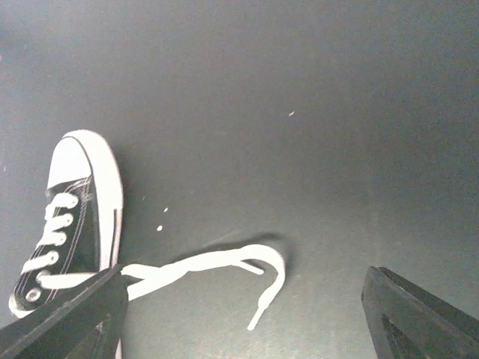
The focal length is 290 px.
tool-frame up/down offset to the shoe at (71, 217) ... Down: 7.0 cm.
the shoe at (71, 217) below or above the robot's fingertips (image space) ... Above.
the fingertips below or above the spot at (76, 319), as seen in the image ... Above.
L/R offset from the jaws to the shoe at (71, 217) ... Left: 15.2 cm.
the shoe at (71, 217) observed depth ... 25.8 cm.
